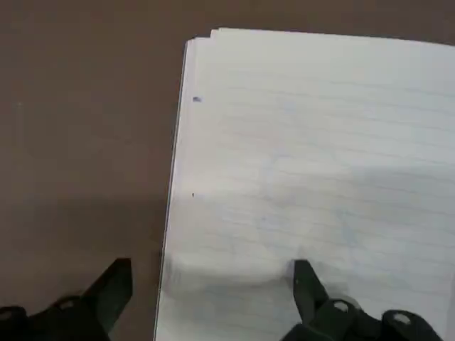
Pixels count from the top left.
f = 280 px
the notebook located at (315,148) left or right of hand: Right.
